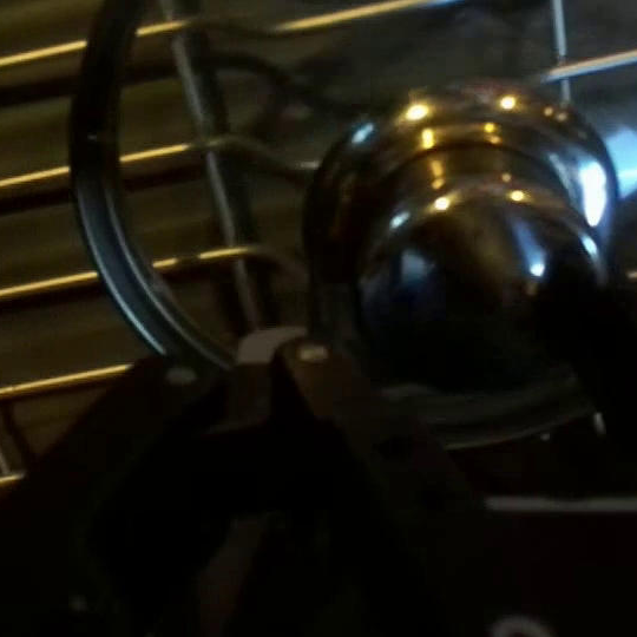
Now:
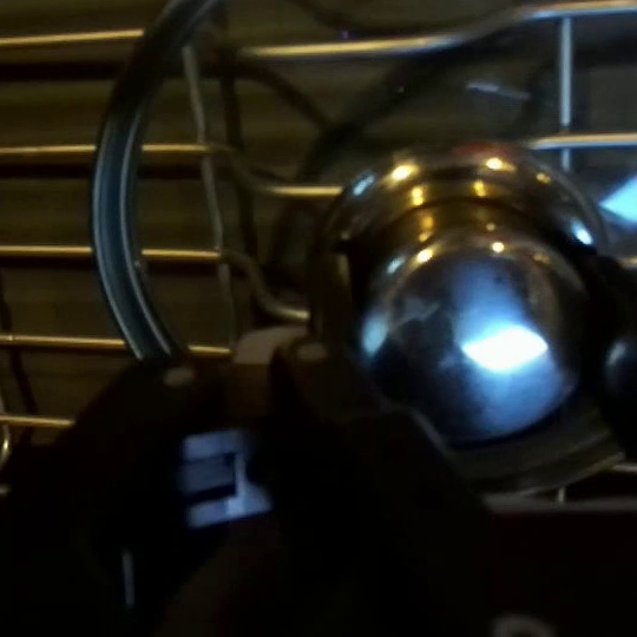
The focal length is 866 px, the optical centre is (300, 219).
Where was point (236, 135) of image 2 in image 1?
[224, 125]
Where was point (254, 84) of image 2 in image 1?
[236, 72]
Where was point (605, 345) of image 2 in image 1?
on the gripper
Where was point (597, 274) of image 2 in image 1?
moved
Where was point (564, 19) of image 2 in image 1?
out of view
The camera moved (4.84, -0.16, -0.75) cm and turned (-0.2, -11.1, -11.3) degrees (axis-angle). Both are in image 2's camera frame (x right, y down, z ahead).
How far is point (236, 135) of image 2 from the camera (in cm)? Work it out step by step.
Match in image 1: (224, 125)
Lens distortion: small
Corrected for the turn = (224, 125) rotated by (0.2, 11.1, 11.3) degrees = (412, 125)
Shift in x = 412 − 236 = 176 px
Pixels from centre = 412 − 300 = 112 px
Depth = (focal length × move right − pixels from centre × move ahead) / shift = (866 × 4.84 − 112 × (-0.75)) / 176 = (4191.44 − (-84)) / 176 = 4275.44 / 176 = 24.3 cm
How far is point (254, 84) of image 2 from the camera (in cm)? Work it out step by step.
Match in image 1: (236, 72)
Lens distortion: small
Corrected for the turn = (236, 72) rotated by (0.2, 11.1, 11.3) degrees = (434, 75)
Shift in x = 434 − 254 = 180 px
Pixels from centre = 434 − 300 = 134 px
Depth = (focal length × move right − pixels from centre × move ahead) / shift = (866 × 4.84 − 134 × (-0.75)) / 180 = (4191.44 − (-100.5)) / 180 = 4291.94 / 180 = 23.8 cm
